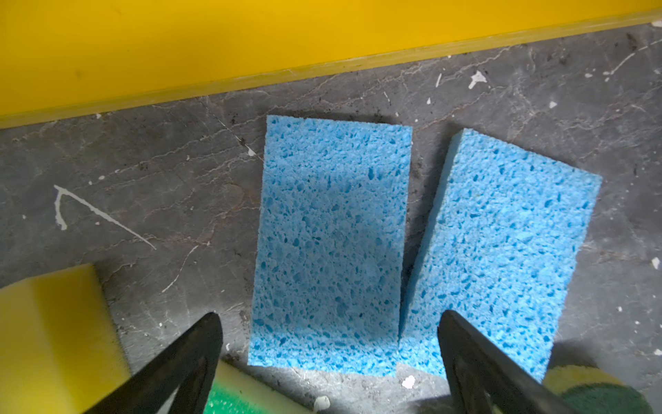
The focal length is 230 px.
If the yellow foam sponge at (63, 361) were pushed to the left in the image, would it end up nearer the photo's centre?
No.
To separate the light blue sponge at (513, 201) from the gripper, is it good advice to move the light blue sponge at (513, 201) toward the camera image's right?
Yes.
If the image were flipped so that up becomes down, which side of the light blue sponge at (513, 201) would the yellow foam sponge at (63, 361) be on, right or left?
Left.
